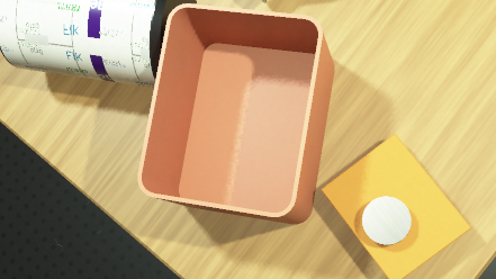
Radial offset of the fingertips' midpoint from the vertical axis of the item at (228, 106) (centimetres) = 12
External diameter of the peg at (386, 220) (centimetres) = 3
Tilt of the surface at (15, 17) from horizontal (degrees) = 21
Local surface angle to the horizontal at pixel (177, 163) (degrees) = 90
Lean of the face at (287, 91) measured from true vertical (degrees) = 90
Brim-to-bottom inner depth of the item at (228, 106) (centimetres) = 7
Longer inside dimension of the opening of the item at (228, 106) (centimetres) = 11
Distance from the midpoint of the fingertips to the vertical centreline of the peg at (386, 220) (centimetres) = 5
